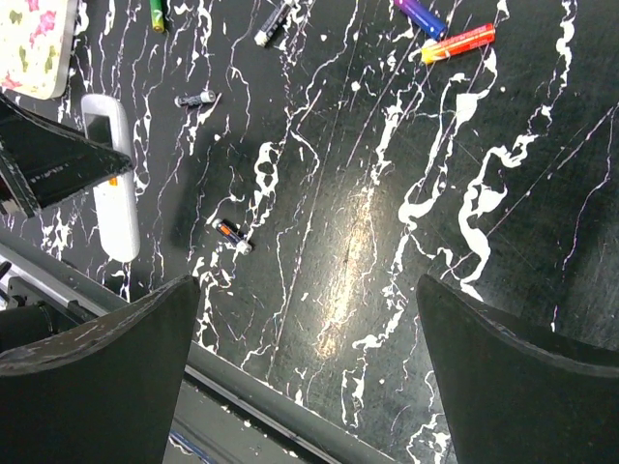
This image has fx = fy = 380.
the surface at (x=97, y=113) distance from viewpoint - 12 inches
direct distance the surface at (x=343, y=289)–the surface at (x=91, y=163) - 8 inches
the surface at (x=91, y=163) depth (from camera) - 11 inches
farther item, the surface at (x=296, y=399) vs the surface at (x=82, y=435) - the surface at (x=296, y=399)
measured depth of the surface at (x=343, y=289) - 11 inches
